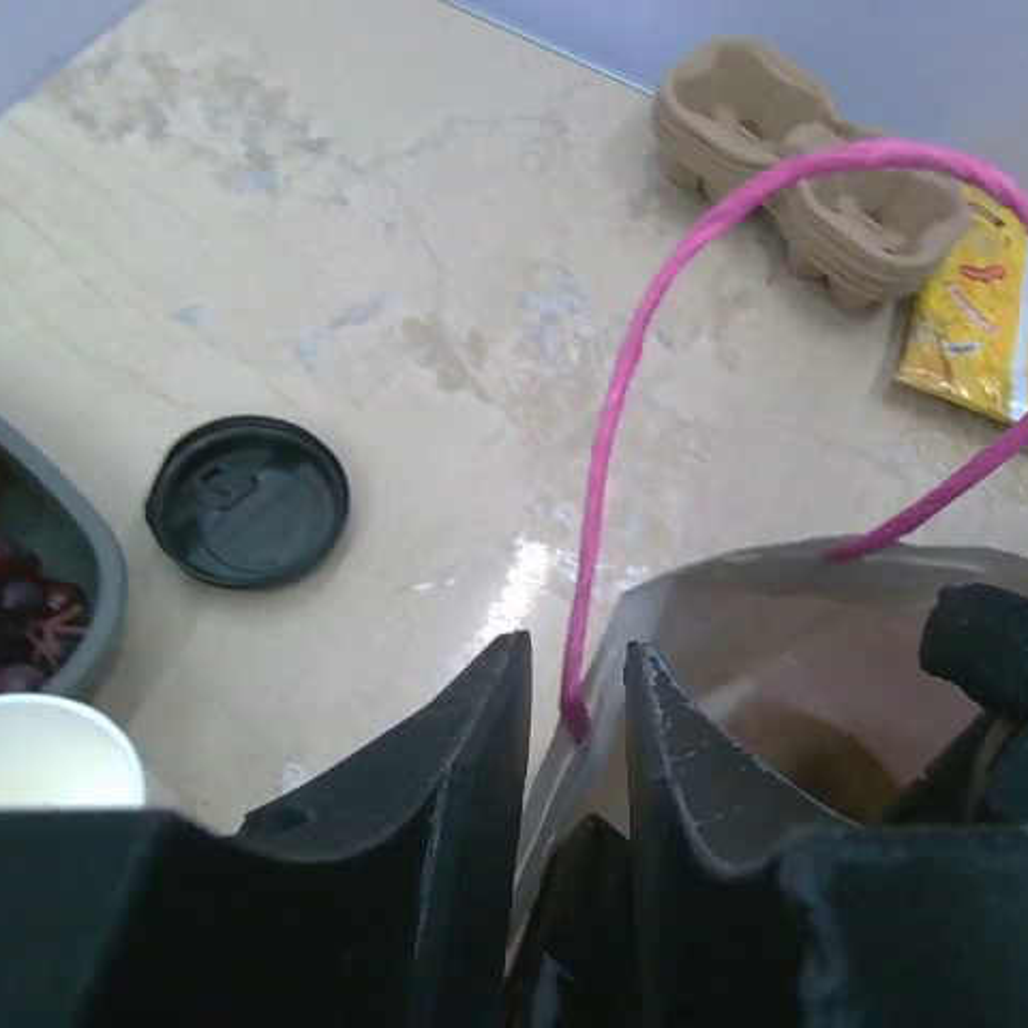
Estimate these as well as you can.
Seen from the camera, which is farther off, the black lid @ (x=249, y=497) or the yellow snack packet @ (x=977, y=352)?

yellow snack packet

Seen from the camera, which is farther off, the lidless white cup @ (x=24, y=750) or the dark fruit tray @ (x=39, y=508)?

dark fruit tray

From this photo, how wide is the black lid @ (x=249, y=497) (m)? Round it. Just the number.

0.09

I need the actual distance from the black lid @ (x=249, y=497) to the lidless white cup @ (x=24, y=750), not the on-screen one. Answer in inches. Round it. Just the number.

7

